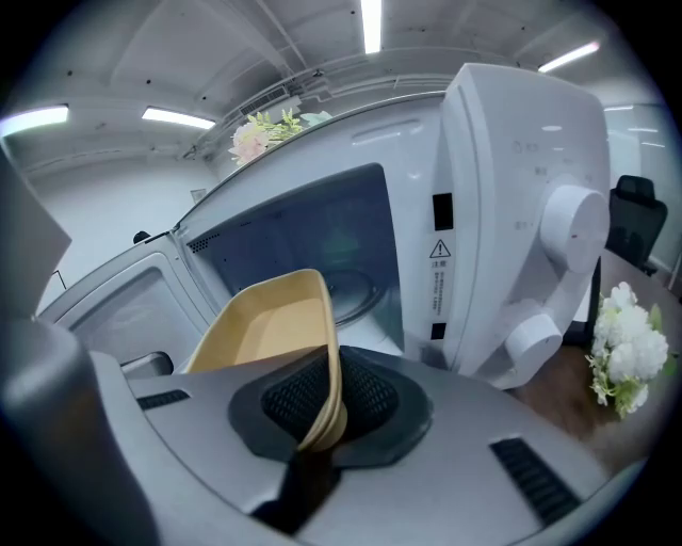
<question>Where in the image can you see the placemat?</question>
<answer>placemat not found</answer>
<question>Give me the depth of the point at column 368, row 400. (in mm) Spell it out.</question>
<answer>seventy-four millimetres</answer>
<question>Can you see a tan rectangular container?</question>
<answer>yes</answer>
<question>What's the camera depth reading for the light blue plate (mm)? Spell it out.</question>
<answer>no light blue plate in view</answer>
